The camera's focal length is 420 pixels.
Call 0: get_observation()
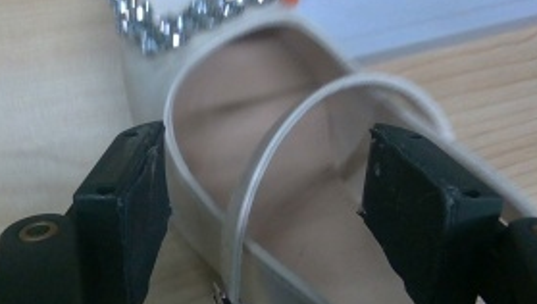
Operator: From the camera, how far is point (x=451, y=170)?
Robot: Estimated at 84 mm.
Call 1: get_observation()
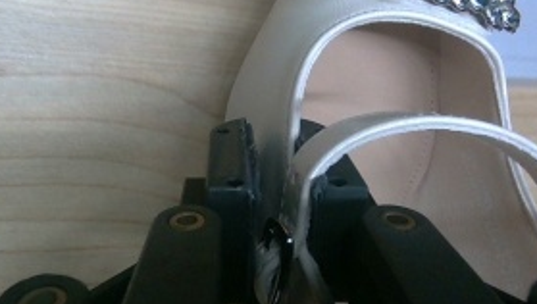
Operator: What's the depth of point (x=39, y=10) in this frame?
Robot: Close to 118 mm.
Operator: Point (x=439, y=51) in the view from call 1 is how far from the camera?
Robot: The depth is 173 mm.
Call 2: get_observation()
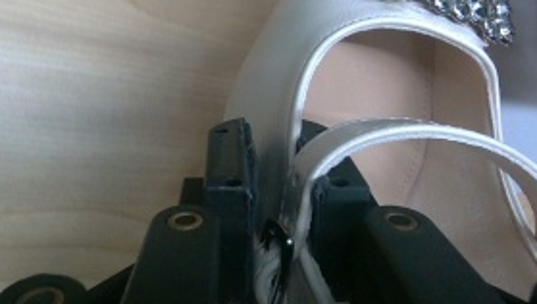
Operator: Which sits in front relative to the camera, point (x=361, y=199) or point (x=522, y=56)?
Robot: Point (x=361, y=199) is closest.
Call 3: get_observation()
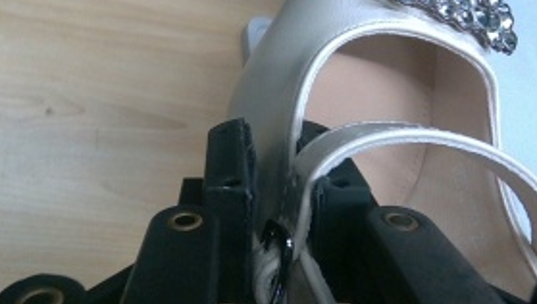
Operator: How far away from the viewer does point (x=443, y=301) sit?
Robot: Roughly 57 mm from the viewpoint.
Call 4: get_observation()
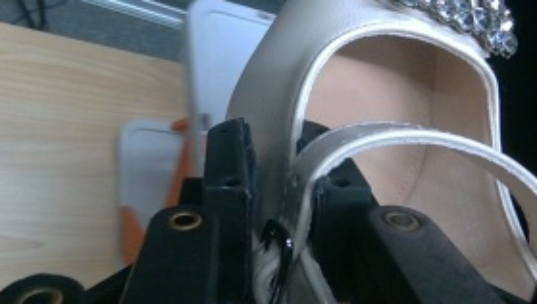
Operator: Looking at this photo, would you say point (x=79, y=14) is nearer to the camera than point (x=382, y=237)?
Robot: no
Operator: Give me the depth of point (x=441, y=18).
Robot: Depth: 141 mm.
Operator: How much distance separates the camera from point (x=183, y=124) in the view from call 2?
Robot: It's roughly 189 mm from the lens.
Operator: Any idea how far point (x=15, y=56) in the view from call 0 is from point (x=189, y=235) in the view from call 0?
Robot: Around 103 mm, point to point.
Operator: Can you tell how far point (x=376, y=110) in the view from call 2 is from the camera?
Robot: The camera is 169 mm from point (x=376, y=110) in the view from call 2.
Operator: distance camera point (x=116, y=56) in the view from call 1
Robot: 127 mm or so.
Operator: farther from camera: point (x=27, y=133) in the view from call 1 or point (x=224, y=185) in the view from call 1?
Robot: Point (x=27, y=133) in the view from call 1 is more distant.
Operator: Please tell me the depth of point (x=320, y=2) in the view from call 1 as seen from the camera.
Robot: Depth: 124 mm.
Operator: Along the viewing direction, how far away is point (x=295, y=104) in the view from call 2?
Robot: Its depth is about 108 mm.
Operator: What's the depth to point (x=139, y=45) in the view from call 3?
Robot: It's roughly 305 mm from the lens.
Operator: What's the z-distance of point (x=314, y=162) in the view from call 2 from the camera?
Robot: 90 mm, roughly.
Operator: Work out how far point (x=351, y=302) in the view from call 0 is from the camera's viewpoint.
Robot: Close to 160 mm.
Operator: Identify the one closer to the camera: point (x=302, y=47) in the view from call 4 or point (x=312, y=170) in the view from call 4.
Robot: It looks like point (x=312, y=170) in the view from call 4 is nearer.
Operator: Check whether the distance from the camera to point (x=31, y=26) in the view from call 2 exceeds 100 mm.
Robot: yes
